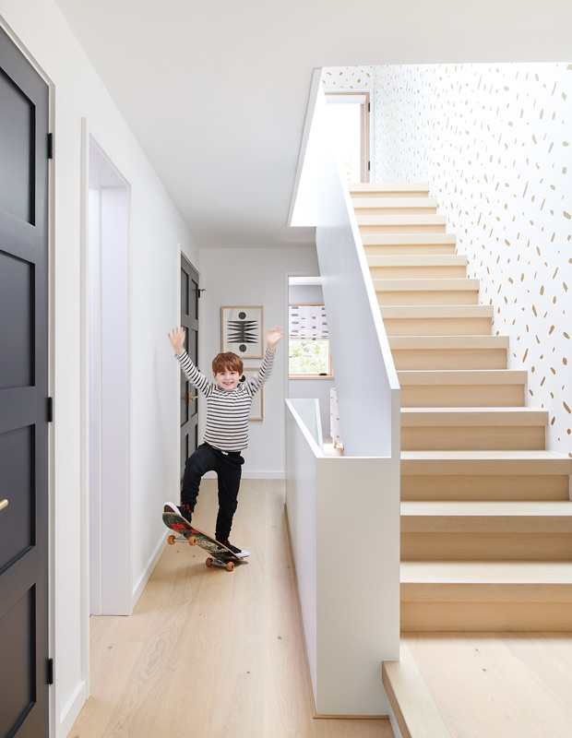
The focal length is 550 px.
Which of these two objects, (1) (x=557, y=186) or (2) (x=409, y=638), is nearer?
(2) (x=409, y=638)

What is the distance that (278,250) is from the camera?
5.88 metres

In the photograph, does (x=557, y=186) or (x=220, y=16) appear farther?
(x=557, y=186)

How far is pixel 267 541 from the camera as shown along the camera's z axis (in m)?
3.82

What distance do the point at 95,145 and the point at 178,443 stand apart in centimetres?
248

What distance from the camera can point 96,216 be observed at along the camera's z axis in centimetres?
269

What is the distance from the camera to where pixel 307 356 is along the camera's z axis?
8.92 m

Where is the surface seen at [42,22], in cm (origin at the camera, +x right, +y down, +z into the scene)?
(-73, -104, 165)

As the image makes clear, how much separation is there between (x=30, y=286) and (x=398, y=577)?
150 centimetres

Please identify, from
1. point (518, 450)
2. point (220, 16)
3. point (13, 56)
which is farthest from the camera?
point (518, 450)

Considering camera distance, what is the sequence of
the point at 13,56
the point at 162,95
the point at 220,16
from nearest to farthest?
the point at 13,56 < the point at 220,16 < the point at 162,95

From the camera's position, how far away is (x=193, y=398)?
501 centimetres

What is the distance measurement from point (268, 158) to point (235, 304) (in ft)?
9.03

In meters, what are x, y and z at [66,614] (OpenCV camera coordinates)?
(-0.73, 0.82, 1.84)

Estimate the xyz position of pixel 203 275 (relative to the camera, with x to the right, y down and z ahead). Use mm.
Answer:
(-881, -1000, 5867)

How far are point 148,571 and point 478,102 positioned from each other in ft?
12.1

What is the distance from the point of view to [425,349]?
10.8ft

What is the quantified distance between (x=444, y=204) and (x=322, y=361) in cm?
468

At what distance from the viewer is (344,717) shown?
1872 mm

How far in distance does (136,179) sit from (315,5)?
4.73 ft

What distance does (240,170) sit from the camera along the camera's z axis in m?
3.42

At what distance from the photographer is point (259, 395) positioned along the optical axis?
5863 mm
